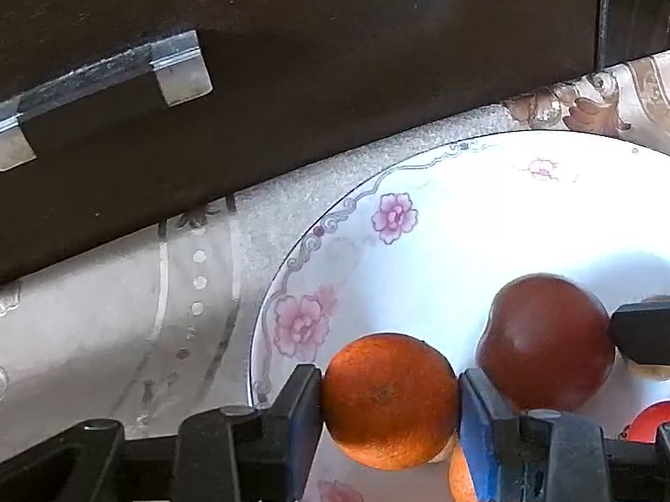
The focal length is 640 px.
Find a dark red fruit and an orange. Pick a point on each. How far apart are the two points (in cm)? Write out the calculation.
Dark red fruit: at (543, 342), depth ≈ 17.0 cm
Orange: at (387, 402), depth ≈ 13.9 cm
Offset across the image ≈ 4.4 cm
Depth offset = 17.0 − 13.9 = 3.1 cm
Distance = √(offset across the image² + depth offset²) = √(4.4² + 3.1²) = 5.4 cm
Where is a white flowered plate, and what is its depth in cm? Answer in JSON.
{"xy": [471, 206], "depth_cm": 24.8}
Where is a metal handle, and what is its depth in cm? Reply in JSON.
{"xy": [92, 99], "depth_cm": 20.4}
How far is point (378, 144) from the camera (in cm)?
28.1
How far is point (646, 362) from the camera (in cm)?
16.2
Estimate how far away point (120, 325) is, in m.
0.241
